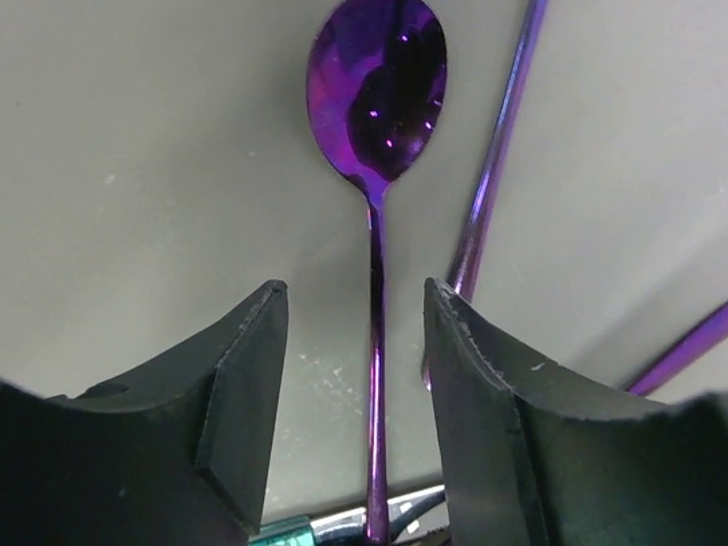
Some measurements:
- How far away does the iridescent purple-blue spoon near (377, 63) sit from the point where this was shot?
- I'd say 13.2 centimeters.
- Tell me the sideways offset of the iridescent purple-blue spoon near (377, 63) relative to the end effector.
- 0.6 centimeters to the right, roughly.
